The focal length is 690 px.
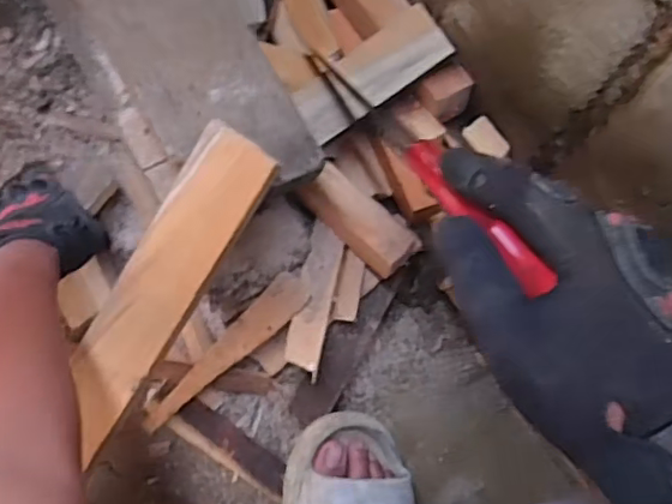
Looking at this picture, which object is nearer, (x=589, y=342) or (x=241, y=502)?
(x=589, y=342)

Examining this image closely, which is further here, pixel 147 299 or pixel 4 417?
pixel 147 299

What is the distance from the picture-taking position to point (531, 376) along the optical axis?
0.288 meters

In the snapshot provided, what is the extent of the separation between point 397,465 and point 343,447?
0.071 m

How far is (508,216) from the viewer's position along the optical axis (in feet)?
1.049

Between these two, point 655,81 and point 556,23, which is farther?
point 556,23

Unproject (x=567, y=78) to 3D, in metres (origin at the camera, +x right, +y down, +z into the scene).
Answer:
(0.157, -0.118, 0.467)

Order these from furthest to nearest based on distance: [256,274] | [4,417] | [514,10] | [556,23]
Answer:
1. [256,274]
2. [514,10]
3. [556,23]
4. [4,417]

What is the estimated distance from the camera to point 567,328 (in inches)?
10.99

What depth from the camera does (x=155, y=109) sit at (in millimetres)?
512

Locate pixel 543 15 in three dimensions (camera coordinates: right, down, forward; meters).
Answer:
(0.136, -0.155, 0.451)

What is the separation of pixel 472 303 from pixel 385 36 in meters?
0.417

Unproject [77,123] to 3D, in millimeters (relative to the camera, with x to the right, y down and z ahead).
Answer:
(-284, -142, 757)

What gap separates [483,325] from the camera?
0.298 m

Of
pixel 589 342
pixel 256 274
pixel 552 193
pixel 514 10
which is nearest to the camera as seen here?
pixel 589 342

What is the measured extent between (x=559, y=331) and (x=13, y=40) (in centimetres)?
71.1

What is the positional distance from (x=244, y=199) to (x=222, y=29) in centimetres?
15.2

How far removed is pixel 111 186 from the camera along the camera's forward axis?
2.254 ft

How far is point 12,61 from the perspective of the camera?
76.0 centimetres

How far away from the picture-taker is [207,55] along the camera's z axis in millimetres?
541

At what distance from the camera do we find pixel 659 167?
17.91 inches

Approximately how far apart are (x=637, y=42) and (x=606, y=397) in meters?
0.216

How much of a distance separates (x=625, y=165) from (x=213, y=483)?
494 mm
